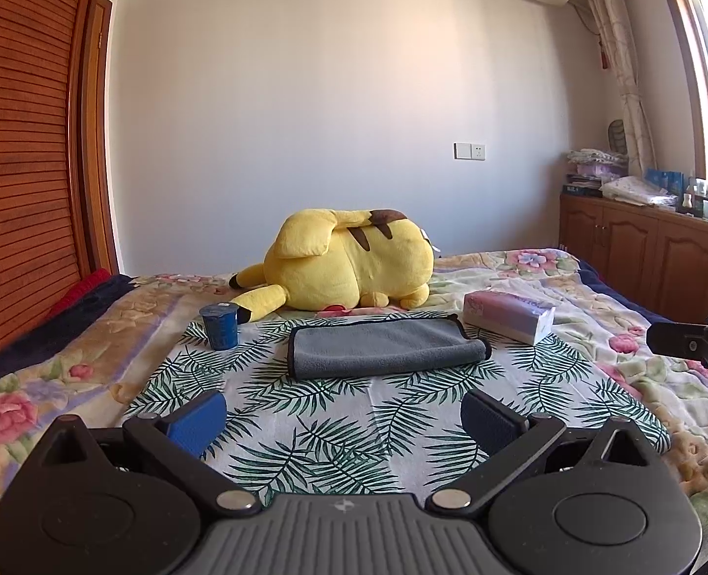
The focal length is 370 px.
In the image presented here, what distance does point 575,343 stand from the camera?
0.585 meters

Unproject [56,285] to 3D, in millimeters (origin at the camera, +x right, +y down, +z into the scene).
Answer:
(-700, -17, 651)

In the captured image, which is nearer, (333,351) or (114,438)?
(114,438)

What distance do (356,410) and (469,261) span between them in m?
0.795

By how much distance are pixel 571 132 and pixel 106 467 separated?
90.57 inches

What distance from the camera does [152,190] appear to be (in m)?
1.640

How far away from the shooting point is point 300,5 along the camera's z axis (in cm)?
143.1

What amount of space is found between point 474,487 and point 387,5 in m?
2.058

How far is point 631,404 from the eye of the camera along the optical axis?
0.362 meters

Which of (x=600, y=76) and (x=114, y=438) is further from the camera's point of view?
(x=600, y=76)

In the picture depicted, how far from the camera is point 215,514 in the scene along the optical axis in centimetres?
5.4

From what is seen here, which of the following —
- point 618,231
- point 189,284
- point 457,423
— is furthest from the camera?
point 618,231

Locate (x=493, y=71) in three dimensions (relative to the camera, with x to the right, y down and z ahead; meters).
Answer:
(0.744, -1.159, 1.594)

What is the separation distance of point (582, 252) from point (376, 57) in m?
1.444

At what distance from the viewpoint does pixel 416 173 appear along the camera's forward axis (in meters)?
1.739

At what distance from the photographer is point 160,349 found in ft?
1.906

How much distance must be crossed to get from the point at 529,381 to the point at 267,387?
0.354 m

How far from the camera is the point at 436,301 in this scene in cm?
82.5

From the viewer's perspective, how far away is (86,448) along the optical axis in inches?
2.52

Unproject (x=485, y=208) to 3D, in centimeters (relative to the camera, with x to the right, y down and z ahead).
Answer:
(68.7, -42.2, 180.5)

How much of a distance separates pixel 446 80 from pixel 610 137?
1.079 metres

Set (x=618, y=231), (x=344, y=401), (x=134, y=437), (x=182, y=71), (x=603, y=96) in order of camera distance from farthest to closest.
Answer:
(x=603, y=96) > (x=182, y=71) > (x=618, y=231) > (x=344, y=401) > (x=134, y=437)

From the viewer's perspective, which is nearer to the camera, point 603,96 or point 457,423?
point 457,423
